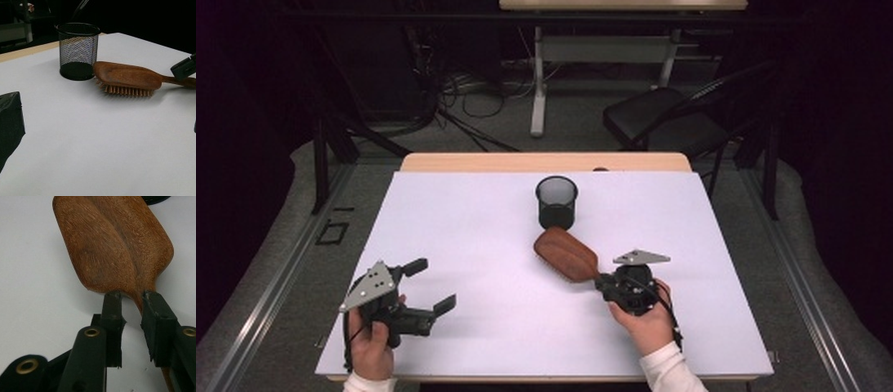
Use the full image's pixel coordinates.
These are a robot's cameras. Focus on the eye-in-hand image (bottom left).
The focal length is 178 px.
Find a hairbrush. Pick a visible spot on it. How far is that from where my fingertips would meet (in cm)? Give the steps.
Where the fingertips would meet: pixel (130, 304), depth ≈ 11.2 cm
Hairbrush: pixel (110, 241), depth ≈ 13.9 cm
Forward = object depth − fingertip depth = 13.9 − 11.2 = 2.7 cm
Right of the fingertips ≈ -1.3 cm
Down from the fingertips ≈ -4.8 cm
Distance = √(forward² + right² + down²) = √(2.7² + (-1.3)² + (-4.8)²) = 5.7 cm
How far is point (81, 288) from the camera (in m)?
0.17
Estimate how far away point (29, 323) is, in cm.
16.2
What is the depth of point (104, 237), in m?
0.14
